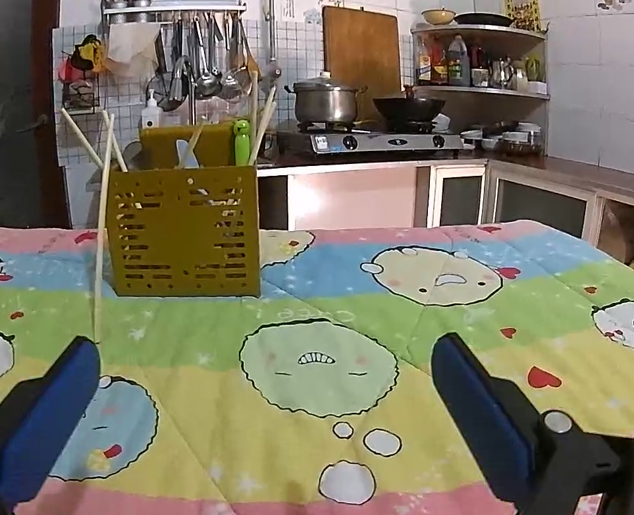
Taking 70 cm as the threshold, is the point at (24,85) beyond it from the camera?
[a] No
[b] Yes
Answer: b
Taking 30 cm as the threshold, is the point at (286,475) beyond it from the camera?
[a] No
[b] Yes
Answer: a
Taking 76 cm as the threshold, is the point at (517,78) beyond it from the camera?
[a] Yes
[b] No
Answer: a
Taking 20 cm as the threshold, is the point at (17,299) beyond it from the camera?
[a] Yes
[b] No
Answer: a
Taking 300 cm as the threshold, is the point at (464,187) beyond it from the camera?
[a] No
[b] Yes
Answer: a
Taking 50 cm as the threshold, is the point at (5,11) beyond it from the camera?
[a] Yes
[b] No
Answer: a
